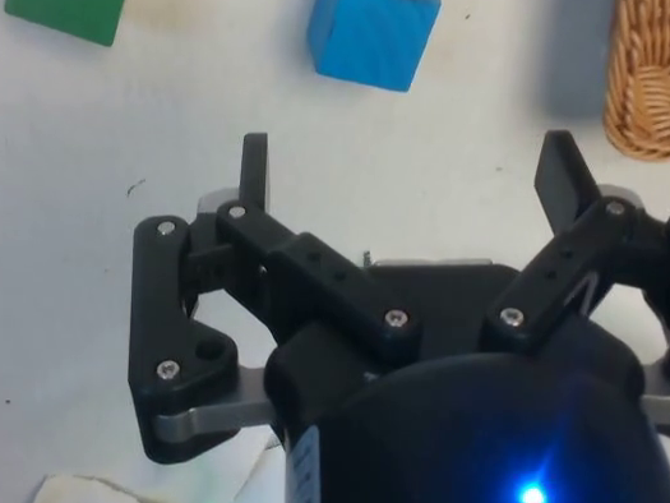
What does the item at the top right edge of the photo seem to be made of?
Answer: Woven wicker
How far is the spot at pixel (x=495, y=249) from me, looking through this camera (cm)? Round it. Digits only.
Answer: 53
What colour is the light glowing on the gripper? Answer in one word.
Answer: Blue
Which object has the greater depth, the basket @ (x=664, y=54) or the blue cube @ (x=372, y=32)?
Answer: basket
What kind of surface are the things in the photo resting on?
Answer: They are on a flat, whitish surface with a few small dark marks.
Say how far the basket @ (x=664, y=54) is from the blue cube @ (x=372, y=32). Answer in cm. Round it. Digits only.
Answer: 17
